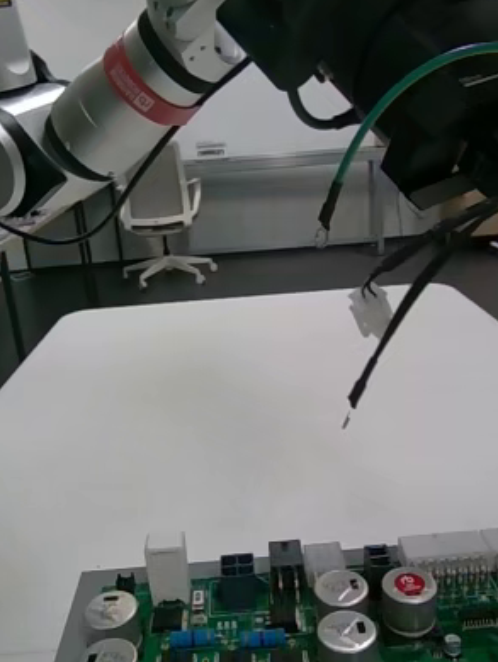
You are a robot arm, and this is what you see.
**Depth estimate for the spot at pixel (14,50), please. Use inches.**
17.7 inches

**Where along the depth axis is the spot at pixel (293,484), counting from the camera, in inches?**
23.5 inches

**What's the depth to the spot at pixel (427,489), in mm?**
571 millimeters

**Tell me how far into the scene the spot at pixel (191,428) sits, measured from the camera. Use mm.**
727 millimeters

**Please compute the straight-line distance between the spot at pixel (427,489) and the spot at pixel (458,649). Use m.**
0.381 meters

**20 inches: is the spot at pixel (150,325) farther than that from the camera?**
yes

